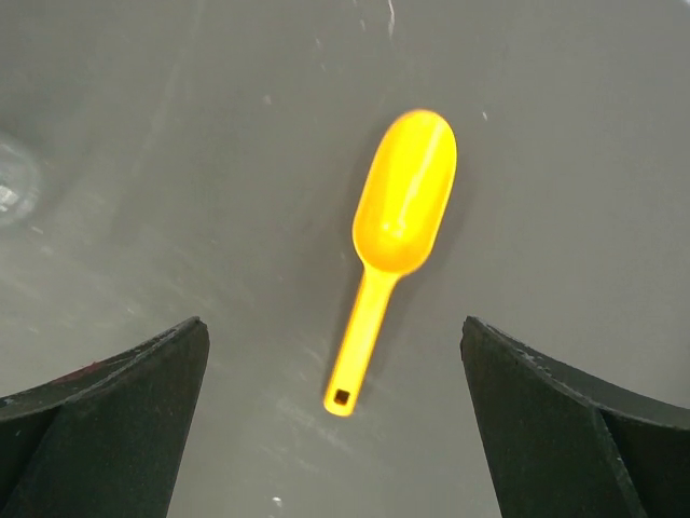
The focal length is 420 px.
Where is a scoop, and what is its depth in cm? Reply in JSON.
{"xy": [405, 193], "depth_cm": 30.2}
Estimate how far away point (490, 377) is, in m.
0.12
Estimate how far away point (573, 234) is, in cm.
37.5
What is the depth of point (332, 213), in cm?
34.3
